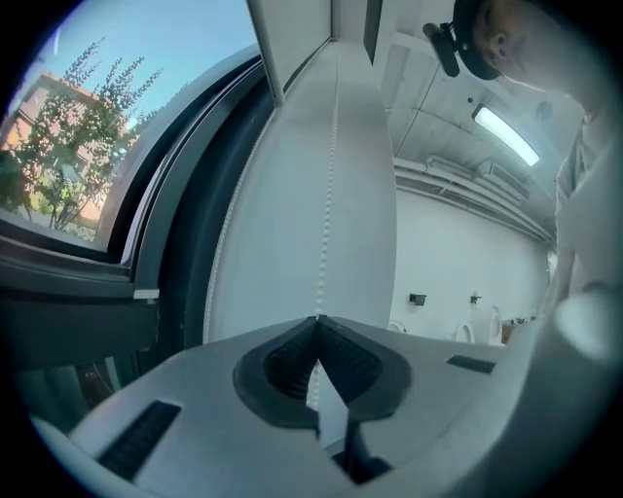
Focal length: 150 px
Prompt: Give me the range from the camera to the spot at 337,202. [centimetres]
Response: About 18 cm from the camera.

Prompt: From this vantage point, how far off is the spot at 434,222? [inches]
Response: It's about 64 in away.

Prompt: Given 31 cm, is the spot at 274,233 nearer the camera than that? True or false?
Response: true

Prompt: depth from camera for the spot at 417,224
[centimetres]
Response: It's roughly 164 cm from the lens.

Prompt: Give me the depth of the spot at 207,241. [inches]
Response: Around 6 in.

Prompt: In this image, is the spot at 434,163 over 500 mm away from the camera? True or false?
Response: true

